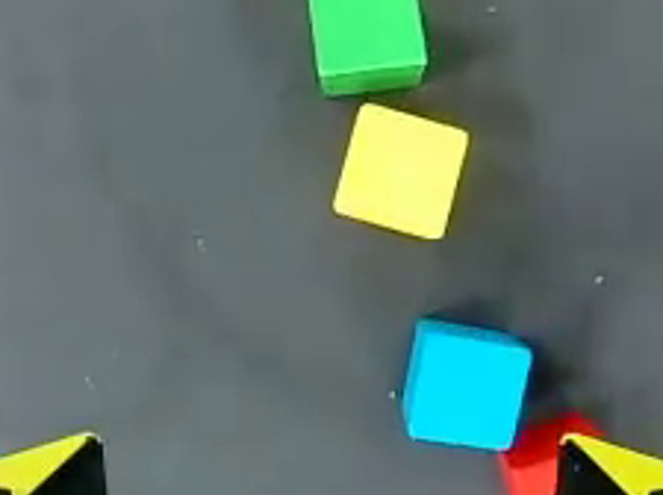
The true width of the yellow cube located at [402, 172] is 30 mm.
